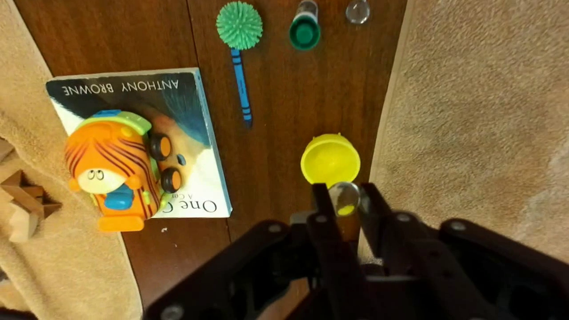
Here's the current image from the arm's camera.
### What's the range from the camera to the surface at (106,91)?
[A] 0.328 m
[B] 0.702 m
[A]

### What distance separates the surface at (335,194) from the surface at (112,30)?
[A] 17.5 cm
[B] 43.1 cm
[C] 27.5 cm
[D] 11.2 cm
[C]

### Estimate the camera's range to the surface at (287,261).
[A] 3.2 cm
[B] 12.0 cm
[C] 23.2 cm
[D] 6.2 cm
[B]

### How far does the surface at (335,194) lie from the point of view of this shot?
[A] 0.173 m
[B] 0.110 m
[A]

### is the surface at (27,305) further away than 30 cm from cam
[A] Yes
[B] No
[A]

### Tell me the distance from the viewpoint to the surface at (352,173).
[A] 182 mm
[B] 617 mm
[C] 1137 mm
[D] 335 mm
[D]

